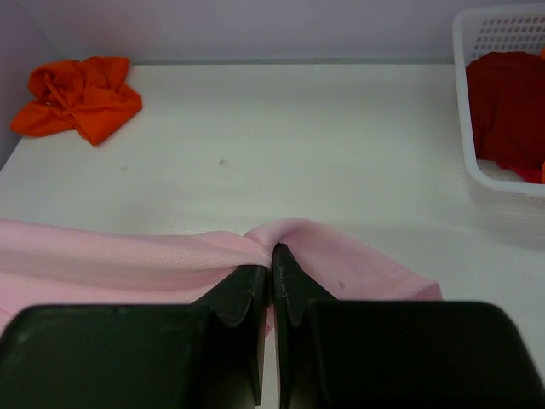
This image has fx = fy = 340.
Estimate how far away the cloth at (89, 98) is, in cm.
74.4
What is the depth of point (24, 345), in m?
0.031
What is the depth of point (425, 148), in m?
0.551
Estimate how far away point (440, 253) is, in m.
0.468
